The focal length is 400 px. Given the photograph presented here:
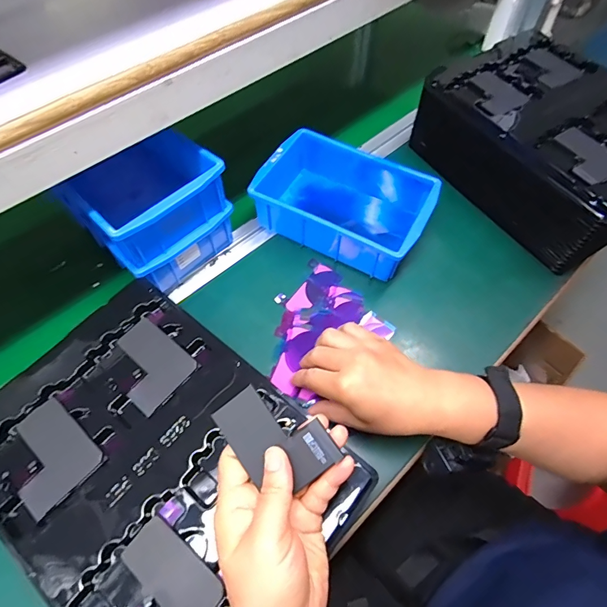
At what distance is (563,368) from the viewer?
0.91 metres

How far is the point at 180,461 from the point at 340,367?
0.499 ft

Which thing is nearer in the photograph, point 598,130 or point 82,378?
point 82,378

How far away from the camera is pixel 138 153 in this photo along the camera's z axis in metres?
0.50

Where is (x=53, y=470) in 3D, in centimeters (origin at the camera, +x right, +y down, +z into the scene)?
(-19.9, 13.3, 31.5)

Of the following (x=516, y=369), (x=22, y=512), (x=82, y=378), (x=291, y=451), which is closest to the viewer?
(x=291, y=451)

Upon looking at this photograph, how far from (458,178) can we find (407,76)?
530mm

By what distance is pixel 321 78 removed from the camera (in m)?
1.03

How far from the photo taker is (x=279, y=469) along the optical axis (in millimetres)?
257

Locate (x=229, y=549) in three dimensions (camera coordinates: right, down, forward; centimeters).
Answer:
(-4.4, 14.8, 23.8)

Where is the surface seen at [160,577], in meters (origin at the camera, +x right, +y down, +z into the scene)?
(-0.101, 0.194, 0.280)

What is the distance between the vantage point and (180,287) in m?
0.48

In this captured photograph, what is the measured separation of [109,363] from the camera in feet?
1.18

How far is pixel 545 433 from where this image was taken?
34.2 centimetres

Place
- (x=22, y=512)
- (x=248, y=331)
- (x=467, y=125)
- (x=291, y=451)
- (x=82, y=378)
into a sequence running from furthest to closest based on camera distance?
(x=467, y=125), (x=248, y=331), (x=82, y=378), (x=22, y=512), (x=291, y=451)

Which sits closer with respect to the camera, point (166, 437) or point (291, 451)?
point (291, 451)

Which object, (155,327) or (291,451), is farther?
(155,327)

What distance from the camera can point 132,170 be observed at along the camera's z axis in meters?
0.48

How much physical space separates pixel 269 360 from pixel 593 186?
394 millimetres

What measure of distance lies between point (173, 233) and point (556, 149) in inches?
17.18

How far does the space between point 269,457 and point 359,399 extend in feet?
0.33

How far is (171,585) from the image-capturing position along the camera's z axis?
0.28m

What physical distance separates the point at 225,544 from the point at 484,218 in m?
0.49
